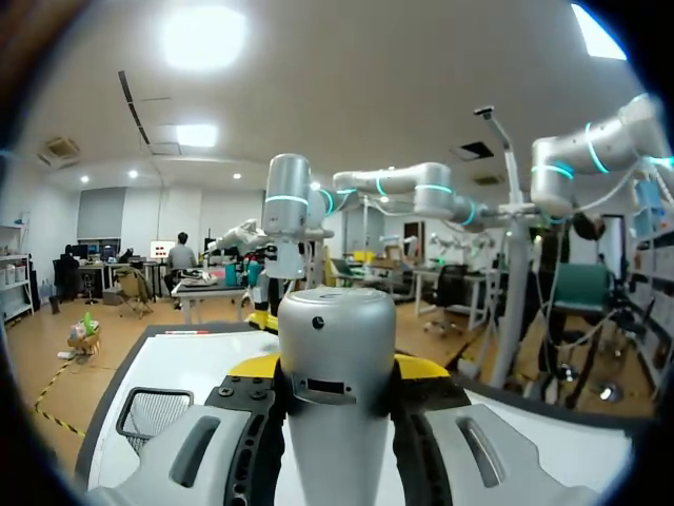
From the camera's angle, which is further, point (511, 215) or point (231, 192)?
point (231, 192)

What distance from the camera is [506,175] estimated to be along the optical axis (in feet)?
10.402

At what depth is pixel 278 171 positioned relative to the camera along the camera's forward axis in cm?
45.5

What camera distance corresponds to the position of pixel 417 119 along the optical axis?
2.192 metres

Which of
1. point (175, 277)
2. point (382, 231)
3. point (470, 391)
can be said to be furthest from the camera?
point (382, 231)

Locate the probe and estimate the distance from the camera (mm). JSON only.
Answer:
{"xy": [337, 358], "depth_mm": 72}

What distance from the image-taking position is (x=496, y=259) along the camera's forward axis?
13.345ft

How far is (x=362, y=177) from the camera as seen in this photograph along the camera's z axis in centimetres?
83.9

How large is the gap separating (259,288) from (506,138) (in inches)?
43.60

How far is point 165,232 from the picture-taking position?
12.180 ft

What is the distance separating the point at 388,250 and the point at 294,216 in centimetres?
423.6

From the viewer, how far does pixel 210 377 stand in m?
0.330

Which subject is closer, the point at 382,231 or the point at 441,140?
the point at 441,140

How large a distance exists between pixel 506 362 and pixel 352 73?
7.970 ft

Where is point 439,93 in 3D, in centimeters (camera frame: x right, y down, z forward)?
(97.7, -168.8, 161.7)

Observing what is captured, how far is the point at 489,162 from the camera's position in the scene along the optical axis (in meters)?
2.901

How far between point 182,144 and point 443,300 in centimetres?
447.1

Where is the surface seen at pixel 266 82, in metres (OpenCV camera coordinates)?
(-0.743, -1.751, 1.580)
